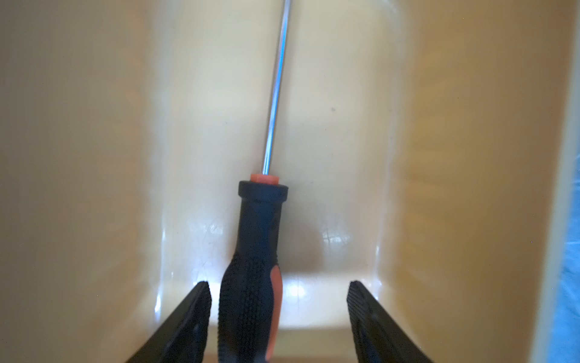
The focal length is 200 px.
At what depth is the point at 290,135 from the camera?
0.116 m

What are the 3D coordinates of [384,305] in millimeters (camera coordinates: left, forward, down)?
(-60, 122, 73)

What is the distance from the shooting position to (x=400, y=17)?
11.6 centimetres

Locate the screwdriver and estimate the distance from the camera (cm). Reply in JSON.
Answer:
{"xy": [254, 245], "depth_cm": 9.5}

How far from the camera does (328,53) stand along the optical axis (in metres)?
0.115

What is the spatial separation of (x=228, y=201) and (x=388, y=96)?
0.108 metres

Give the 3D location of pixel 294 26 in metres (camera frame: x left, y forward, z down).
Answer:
(-0.006, 0.112, -0.077)

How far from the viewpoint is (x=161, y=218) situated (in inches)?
4.49

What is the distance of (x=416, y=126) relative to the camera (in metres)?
0.109

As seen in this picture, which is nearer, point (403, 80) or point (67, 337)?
point (67, 337)

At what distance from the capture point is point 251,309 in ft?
0.301

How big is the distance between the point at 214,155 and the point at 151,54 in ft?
0.189

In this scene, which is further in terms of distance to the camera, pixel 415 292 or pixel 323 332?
pixel 323 332

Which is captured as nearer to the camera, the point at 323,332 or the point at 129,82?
the point at 129,82

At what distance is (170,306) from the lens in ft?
0.387

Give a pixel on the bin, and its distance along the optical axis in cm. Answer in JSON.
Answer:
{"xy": [439, 157], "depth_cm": 9.6}

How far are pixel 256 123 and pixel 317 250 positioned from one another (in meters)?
0.079

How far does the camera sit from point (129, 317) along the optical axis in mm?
102
